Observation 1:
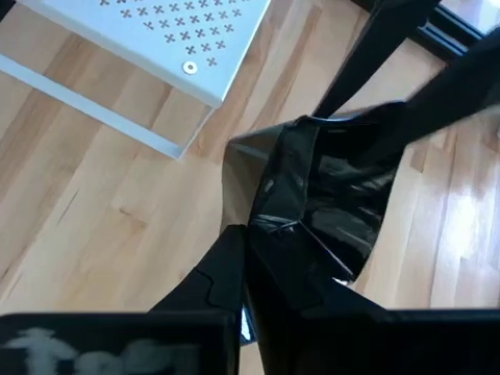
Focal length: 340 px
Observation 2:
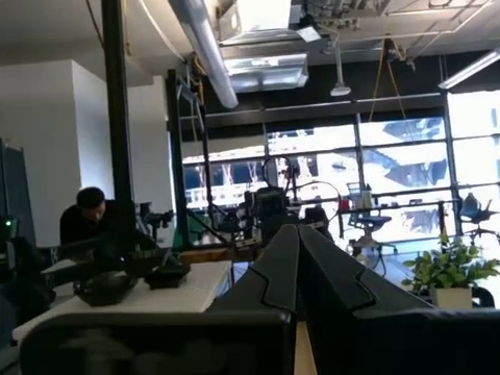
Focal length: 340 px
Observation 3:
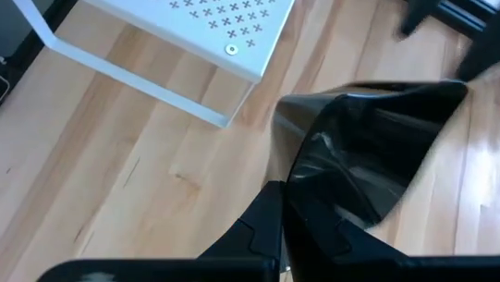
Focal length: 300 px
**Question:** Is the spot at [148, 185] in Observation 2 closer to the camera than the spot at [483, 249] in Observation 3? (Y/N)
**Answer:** N

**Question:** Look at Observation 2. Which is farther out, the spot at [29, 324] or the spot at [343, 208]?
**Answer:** the spot at [343, 208]

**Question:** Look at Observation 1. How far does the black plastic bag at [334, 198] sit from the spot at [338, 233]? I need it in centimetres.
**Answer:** ~1.5cm

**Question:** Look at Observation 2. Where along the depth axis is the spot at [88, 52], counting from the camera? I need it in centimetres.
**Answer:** ~417.1cm

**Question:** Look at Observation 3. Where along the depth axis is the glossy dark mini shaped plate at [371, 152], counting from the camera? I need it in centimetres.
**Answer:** ~11.9cm

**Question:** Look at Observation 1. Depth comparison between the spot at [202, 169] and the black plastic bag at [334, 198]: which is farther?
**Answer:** the spot at [202, 169]

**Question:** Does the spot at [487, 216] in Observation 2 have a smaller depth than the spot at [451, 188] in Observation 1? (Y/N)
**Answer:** N

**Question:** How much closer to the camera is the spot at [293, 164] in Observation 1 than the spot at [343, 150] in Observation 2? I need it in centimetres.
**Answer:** 487.9cm

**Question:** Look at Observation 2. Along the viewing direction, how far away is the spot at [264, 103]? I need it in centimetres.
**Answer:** ~518.1cm

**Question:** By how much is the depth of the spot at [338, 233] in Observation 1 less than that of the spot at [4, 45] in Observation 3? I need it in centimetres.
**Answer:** 20.8cm

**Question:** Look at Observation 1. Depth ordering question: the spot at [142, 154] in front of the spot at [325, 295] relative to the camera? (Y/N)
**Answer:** N

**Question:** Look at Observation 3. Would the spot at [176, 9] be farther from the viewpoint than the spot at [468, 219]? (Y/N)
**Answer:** N

